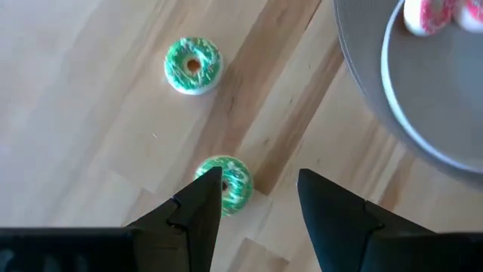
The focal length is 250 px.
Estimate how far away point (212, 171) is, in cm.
10.0
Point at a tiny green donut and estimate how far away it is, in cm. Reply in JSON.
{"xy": [230, 183], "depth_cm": 20.9}
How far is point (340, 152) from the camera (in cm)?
23.4
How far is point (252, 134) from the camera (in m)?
0.232
